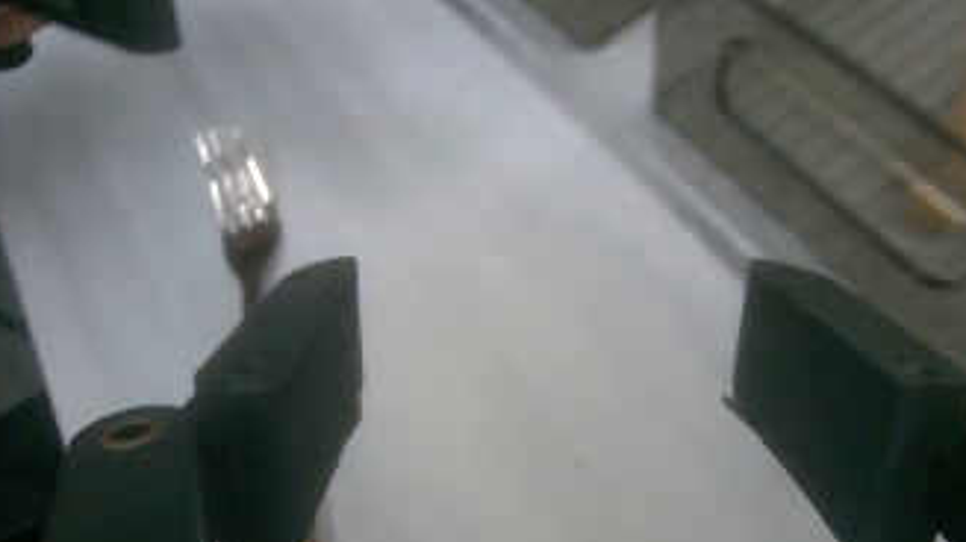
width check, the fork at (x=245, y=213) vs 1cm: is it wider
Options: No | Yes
Yes
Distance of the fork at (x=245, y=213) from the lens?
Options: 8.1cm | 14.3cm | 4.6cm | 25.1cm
25.1cm
